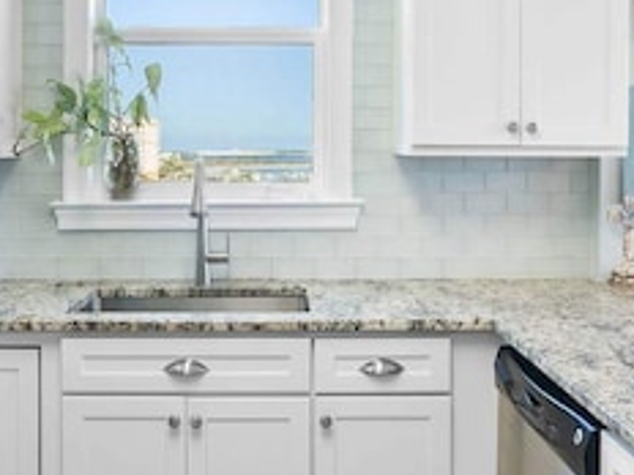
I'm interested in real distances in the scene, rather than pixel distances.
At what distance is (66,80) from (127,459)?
128 centimetres

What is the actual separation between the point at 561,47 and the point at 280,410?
4.42ft

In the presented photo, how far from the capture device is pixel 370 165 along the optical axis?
310cm

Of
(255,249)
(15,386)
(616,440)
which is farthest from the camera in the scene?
(255,249)

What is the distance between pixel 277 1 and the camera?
3.13 metres

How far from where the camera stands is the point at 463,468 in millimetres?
2527

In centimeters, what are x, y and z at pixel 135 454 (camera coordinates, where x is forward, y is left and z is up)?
(248, 48, -57)

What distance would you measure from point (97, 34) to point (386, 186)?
1108 millimetres

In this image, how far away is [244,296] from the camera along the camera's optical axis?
116 inches

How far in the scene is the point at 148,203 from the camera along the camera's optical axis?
3048 millimetres

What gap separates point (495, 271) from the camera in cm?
314

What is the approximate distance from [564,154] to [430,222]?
530mm

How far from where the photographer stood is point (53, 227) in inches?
120

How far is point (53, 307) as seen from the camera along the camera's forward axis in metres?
2.60

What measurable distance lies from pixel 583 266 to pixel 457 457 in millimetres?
957

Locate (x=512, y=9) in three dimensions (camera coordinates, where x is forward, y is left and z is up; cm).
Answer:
(271, -58, 69)

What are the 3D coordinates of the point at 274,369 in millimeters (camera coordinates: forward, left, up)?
(2477, 116, -344)

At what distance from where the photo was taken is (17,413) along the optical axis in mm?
2464

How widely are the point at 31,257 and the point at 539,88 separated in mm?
1738

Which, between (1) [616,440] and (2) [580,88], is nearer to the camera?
(1) [616,440]

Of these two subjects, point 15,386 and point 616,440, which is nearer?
point 616,440

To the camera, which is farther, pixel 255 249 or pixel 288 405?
pixel 255 249

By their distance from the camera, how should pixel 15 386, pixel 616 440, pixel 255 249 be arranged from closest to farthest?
pixel 616 440 → pixel 15 386 → pixel 255 249
